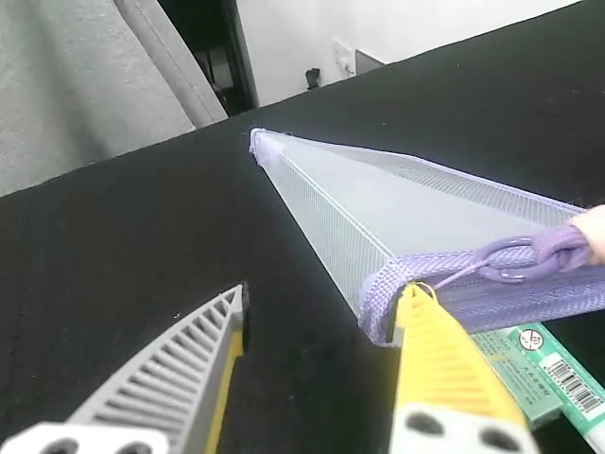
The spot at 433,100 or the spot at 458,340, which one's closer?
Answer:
spot at 458,340
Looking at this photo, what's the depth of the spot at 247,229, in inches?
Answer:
12.5
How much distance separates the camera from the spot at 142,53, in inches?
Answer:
19.6
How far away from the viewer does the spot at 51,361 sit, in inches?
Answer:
10.2
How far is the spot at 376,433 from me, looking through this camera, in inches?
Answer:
7.9
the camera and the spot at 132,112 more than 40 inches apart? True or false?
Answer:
False.
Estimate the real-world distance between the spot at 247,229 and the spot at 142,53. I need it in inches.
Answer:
11.9
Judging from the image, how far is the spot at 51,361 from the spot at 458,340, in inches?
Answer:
9.9
